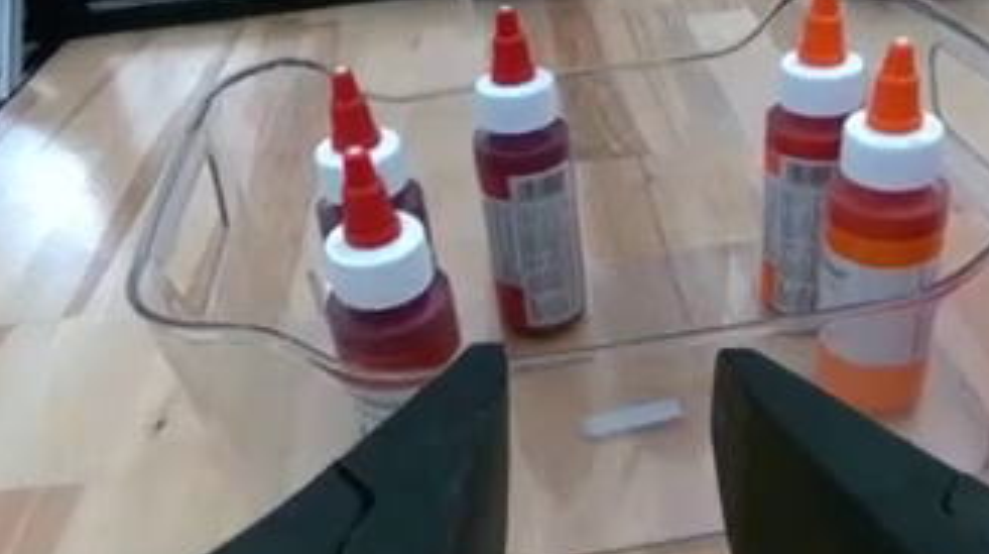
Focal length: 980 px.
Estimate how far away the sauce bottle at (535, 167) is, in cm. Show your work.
Actual size ≈ 3.1 cm
Endpoints: (480, 175), (570, 163)
Apparent size = sqrt((570 - 480)^2 + (175 - 163)^2) = 91 px
Distance = focal length * actual size / apparent size = 980 * 3.1 / 91 = 33.4 cm
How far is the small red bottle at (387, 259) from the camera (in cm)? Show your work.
Actual size ≈ 2.7 cm
Endpoints: (327, 272), (431, 251)
Apparent size = sqrt((431 - 327)^2 + (272 - 251)^2) = 106 px
Distance = focal length * actual size / apparent size = 980 * 2.7 / 106 = 25.0 cm
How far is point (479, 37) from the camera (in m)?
0.660
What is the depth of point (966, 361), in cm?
28.2
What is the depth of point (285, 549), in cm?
6.3
